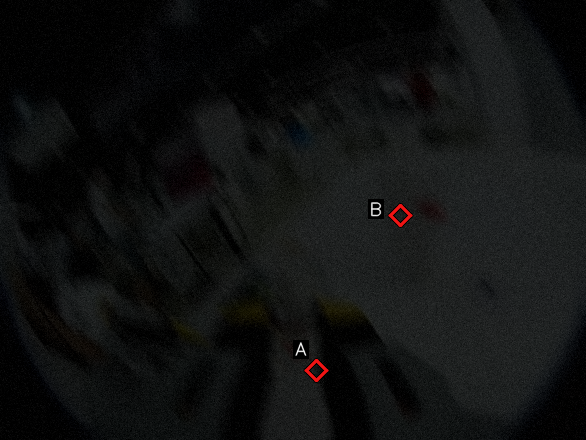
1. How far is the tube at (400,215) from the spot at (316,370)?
~24 cm
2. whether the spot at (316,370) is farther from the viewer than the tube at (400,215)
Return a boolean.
false
